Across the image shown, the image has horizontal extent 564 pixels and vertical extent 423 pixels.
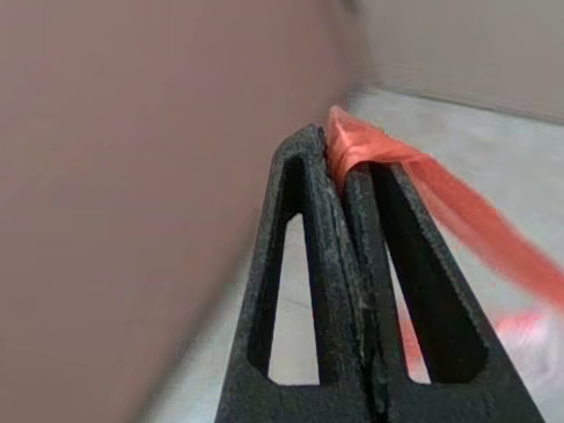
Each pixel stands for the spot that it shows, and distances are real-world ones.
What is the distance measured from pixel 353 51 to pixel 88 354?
725 millimetres

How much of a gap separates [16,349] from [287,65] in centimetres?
63.9

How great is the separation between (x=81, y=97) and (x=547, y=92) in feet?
2.443

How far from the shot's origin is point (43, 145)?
2.988 feet

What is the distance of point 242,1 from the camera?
1154 mm

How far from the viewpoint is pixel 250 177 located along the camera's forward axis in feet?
4.128

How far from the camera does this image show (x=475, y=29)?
3.970 feet

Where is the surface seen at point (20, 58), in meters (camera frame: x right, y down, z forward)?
(-0.303, -0.176, 0.852)

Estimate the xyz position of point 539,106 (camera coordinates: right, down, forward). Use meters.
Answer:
(0.428, -0.177, 1.253)

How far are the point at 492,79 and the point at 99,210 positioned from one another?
2.276ft

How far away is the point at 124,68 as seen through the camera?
0.989 metres

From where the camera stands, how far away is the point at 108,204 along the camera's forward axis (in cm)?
102.4

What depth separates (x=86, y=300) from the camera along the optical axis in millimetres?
1034

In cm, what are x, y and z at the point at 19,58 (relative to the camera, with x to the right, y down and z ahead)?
(-30.5, -17.6, 85.2)

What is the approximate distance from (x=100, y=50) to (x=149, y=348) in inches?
18.48

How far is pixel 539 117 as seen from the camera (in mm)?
1276

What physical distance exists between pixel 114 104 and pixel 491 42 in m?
0.621

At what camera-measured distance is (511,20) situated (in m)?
1.156
